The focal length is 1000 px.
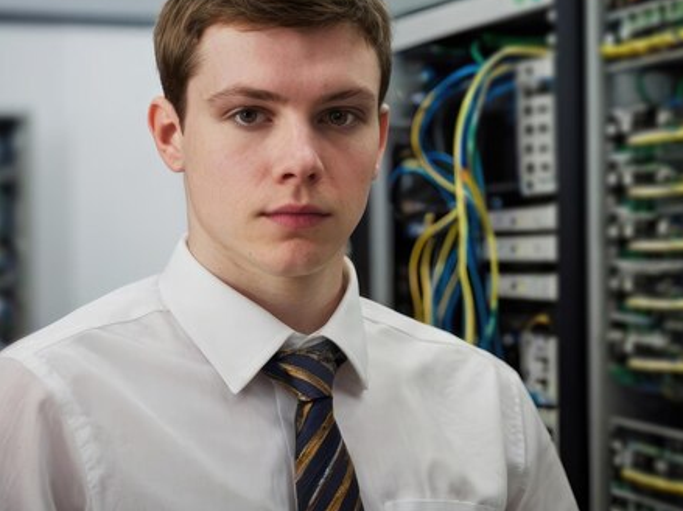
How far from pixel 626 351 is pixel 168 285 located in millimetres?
1617

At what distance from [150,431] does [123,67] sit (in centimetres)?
445

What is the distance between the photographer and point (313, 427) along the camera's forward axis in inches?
42.5

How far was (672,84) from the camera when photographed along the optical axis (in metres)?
2.56

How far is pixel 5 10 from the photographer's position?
14.8 feet

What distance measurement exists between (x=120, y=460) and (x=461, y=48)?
1.82 metres

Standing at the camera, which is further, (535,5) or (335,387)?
(535,5)

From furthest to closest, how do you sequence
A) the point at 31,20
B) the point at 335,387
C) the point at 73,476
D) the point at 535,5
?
the point at 31,20
the point at 535,5
the point at 335,387
the point at 73,476

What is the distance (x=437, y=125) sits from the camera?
103 inches

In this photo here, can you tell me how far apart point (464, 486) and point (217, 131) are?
51 centimetres

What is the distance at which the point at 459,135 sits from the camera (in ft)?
8.11

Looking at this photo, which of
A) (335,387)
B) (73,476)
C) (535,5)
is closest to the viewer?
(73,476)

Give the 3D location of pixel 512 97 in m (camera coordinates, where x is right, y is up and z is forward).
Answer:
(0.44, 0.41, 2.55)

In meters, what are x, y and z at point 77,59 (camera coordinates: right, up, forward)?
(-1.36, 1.01, 5.17)

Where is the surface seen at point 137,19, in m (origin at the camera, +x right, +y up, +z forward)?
(-1.01, 1.17, 4.98)

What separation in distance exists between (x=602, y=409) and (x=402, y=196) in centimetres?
78

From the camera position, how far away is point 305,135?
1.02 m

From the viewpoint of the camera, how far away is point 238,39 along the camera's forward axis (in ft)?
3.41

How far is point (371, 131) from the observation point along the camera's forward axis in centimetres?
109

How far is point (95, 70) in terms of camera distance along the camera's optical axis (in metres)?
5.20

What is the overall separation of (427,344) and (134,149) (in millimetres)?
4169

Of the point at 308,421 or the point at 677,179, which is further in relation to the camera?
the point at 677,179

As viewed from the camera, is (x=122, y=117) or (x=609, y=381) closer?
(x=609, y=381)
